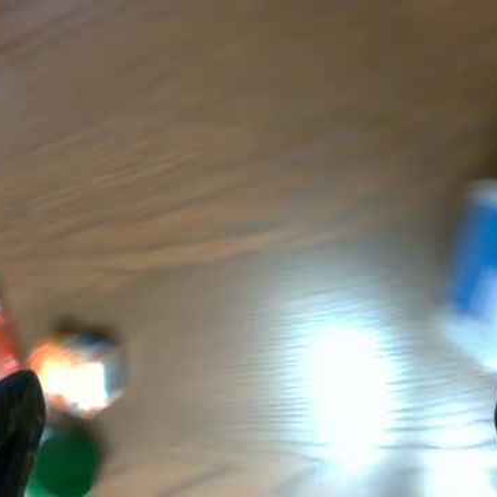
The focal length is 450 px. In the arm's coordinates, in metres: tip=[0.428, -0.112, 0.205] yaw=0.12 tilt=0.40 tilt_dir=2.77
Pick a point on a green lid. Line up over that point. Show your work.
Green lid: at (68, 460)
Going straight down, the gripper lands at: (382, 224)
Gap right in the image ~ -0.270 m
Gap up in the image ~ -0.242 m
Image right, in the arm's axes = (cos(yaw), sin(yaw)) = (cos(0.12), sin(0.12)) = (0.993, 0.120)
Image up, in the arm's axes = (-sin(yaw), cos(yaw)) = (-0.120, 0.993)
Move = gap right * image right + gap up * image up = -0.270 * (0.993, 0.120) + (-0.242) * (-0.120, 0.993) = (-0.239, -0.273) m
Goal = tip + move = (0.428, -0.112) + (-0.239, -0.273) = (0.189, -0.385) m
Length of the move = sqrt((-0.239)**2 + (-0.273)**2) = 0.363 m
Lined up before the move (within 0.02 m)? 0.363 >= 0.02, so no
